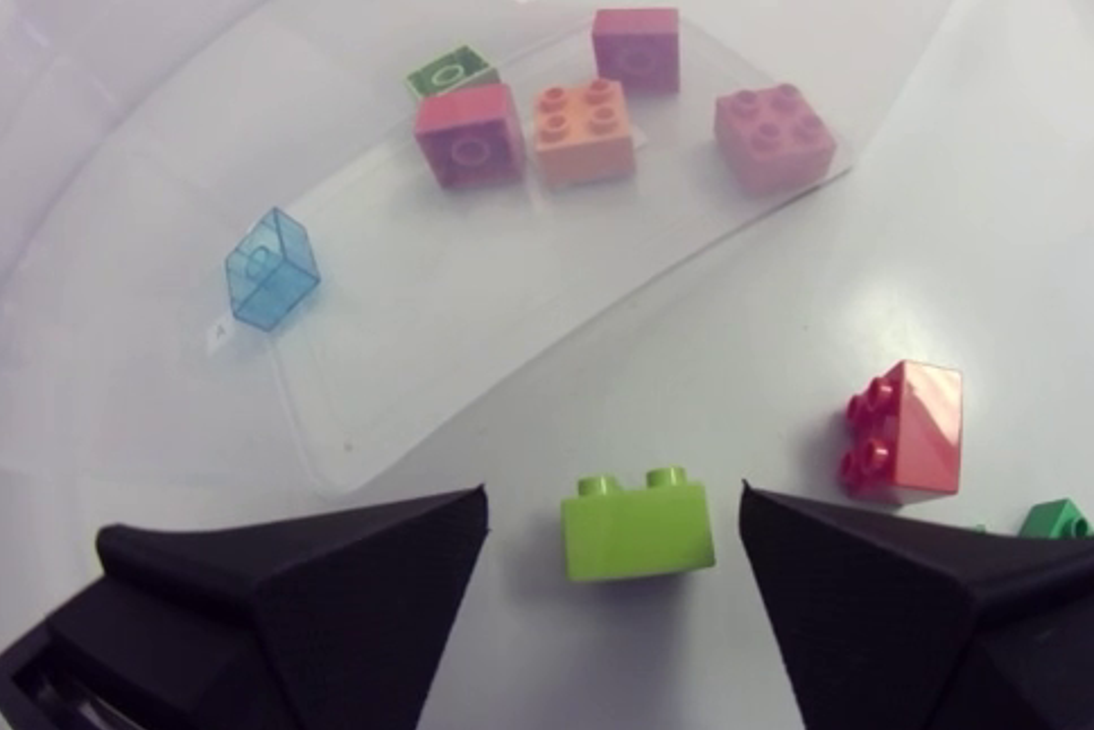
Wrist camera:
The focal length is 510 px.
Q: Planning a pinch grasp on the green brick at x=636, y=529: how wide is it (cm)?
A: 1.9 centimeters
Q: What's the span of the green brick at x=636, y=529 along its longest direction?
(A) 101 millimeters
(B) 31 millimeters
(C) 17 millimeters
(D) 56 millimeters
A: (B)
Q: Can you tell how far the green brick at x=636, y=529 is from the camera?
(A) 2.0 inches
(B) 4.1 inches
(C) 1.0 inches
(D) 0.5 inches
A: (B)
